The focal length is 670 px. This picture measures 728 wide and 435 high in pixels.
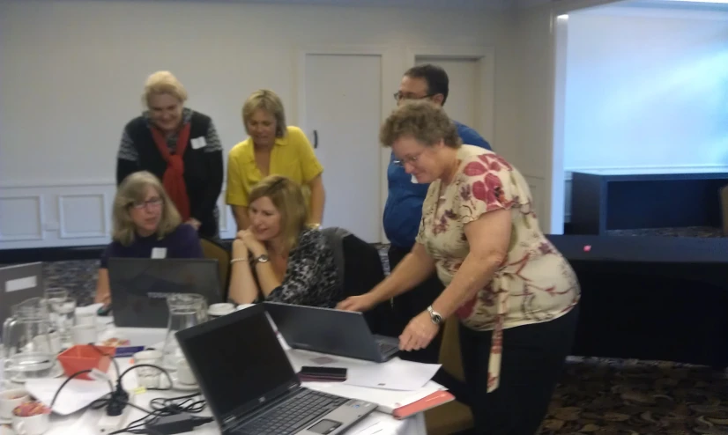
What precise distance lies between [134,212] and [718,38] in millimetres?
7307

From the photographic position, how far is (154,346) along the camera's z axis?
1893 mm

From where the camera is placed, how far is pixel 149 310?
205 cm

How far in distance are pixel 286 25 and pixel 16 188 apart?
2876 mm

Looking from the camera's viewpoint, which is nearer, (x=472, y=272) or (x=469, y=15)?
(x=472, y=272)

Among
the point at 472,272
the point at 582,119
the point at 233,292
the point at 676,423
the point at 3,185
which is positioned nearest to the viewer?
the point at 472,272

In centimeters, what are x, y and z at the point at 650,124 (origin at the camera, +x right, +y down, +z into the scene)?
(320, -104, 744)

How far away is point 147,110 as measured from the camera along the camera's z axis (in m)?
3.12

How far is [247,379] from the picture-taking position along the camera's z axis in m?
1.47

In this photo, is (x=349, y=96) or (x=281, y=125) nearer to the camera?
(x=281, y=125)

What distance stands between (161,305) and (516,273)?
106 cm

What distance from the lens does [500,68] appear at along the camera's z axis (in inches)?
273

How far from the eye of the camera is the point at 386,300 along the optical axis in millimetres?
2262

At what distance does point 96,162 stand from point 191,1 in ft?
5.67

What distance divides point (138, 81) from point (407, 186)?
4340mm

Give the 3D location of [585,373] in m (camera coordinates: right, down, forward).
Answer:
(1.14, 0.80, 3.42)

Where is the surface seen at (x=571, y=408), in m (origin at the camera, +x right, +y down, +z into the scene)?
(0.95, 0.87, 3.04)

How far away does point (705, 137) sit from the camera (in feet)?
25.2

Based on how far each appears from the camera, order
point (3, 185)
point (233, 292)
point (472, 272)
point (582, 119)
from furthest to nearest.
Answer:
point (582, 119)
point (3, 185)
point (233, 292)
point (472, 272)

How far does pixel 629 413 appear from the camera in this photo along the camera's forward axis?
2.97 metres

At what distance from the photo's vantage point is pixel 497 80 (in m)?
6.95

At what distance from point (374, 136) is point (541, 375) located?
16.7 feet

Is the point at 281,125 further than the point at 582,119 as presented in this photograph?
No
